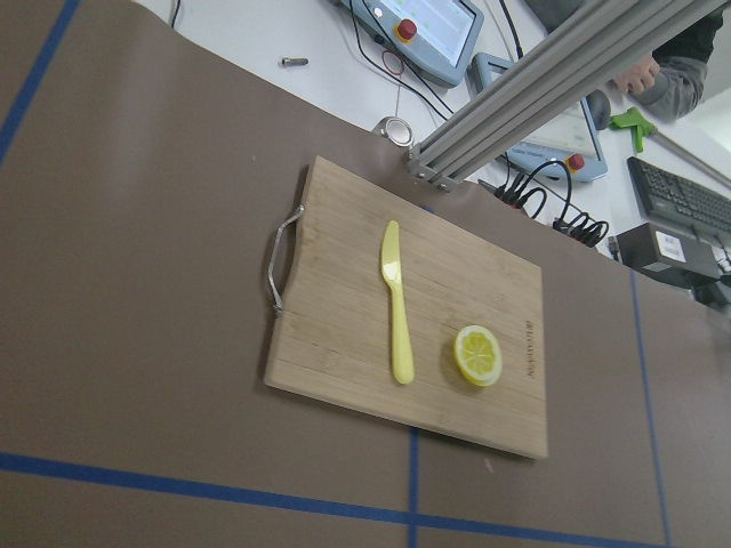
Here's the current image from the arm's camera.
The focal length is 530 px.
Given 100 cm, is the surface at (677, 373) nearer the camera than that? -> Yes
